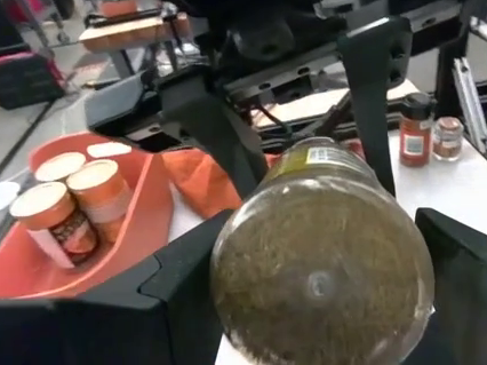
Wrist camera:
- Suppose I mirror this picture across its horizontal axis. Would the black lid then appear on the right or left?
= right
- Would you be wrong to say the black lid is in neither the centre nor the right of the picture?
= yes
